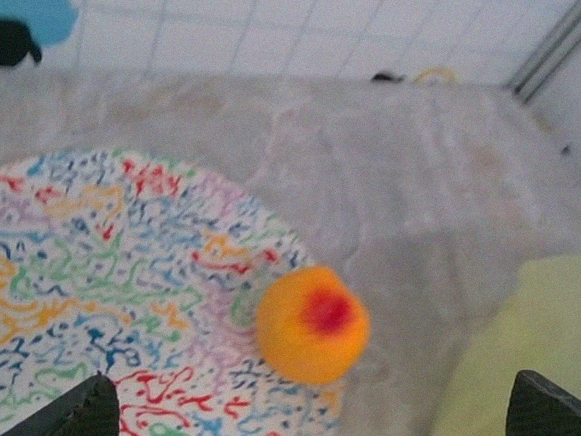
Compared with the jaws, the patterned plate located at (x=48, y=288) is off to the left.
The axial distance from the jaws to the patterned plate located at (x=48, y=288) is 16.1 centimetres.
